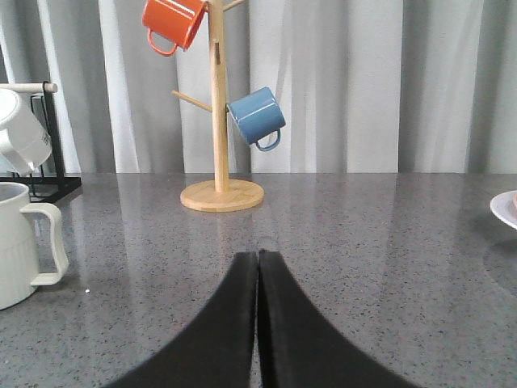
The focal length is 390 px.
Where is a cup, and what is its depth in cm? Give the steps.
Position in the image: (257, 115)
Edge pixels: (240, 131), (280, 111)
Apparent span = sqrt((280 - 240)**2 + (131 - 111)**2) = 45 px
Real span ~ 6.6 cm
Distance = focal length * real span / apparent span = 390 * 6.6 / 45 = 57.2 cm
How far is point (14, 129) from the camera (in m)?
0.540
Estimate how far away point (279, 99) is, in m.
0.713
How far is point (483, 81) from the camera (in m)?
0.692
